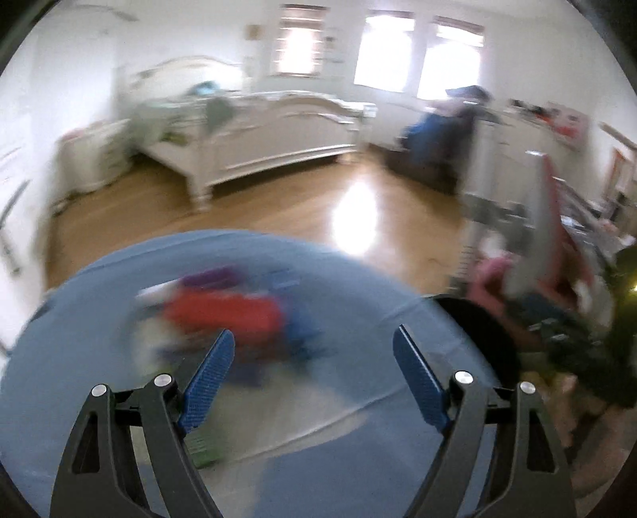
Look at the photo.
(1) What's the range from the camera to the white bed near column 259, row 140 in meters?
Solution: 1.42 m
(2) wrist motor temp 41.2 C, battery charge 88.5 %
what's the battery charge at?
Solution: The battery charge is at 88.5 %.
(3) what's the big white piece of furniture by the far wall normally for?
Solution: It's a bed, used for sleeping.
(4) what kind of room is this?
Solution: It looks like a bedroom with a wooden floor.
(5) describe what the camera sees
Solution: Two gripper fingers with blue pads are over a round blue-covered surface holding a blurry pile of colorful items, with a white bed, bright windows and some clutter in the room behind.
